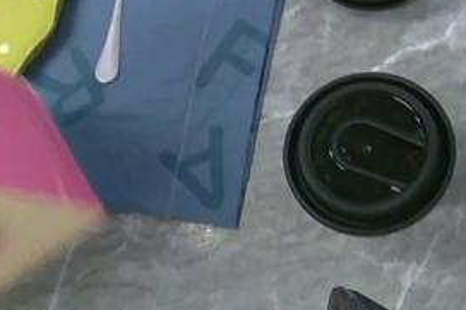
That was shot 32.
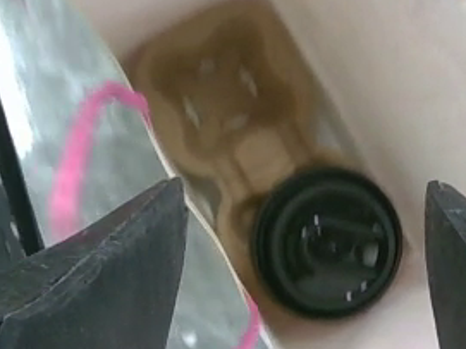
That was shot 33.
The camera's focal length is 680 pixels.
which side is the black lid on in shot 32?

right

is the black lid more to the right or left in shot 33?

right

